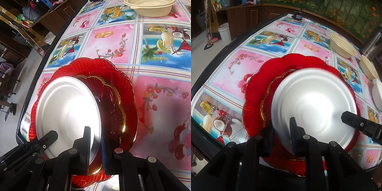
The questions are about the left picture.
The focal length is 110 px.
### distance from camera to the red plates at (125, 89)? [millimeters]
About 126 millimeters.

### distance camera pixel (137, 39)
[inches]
About 7.7 inches.

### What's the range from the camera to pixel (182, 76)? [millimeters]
About 129 millimeters.

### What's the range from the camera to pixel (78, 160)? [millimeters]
About 71 millimeters.

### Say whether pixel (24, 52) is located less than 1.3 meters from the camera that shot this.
No.

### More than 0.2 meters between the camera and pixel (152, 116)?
No.

